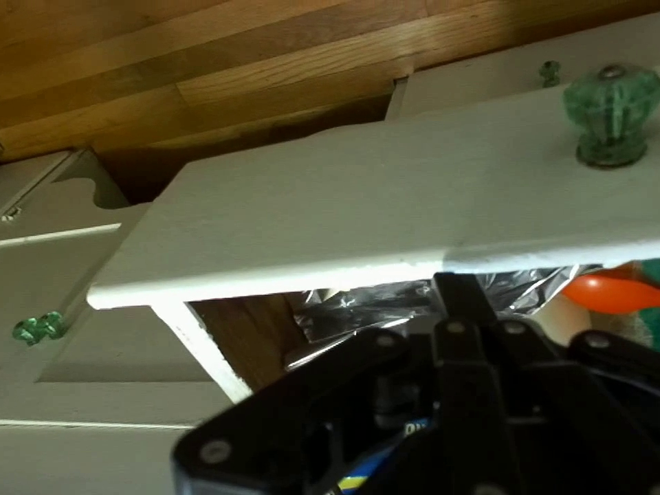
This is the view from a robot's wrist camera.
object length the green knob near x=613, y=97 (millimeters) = 35
